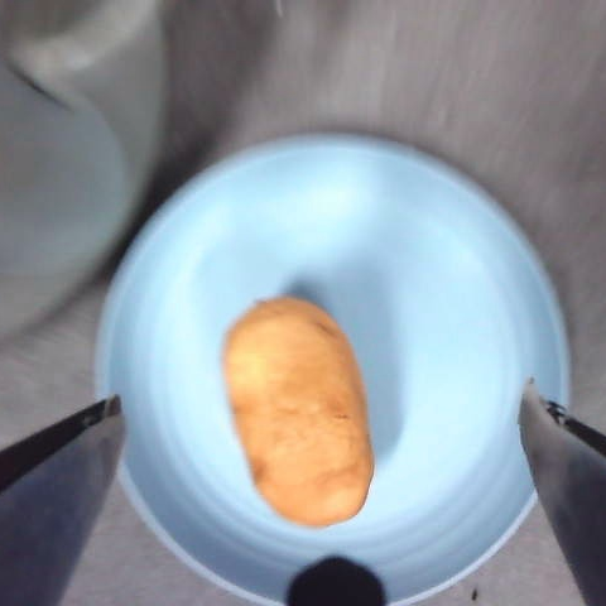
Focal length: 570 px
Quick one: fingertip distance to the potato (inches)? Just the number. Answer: 3.0
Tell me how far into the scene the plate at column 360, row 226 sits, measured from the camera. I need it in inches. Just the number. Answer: 10.3
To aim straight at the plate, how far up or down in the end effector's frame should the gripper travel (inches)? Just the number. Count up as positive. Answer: +0.4
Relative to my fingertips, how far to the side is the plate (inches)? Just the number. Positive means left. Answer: -0.6
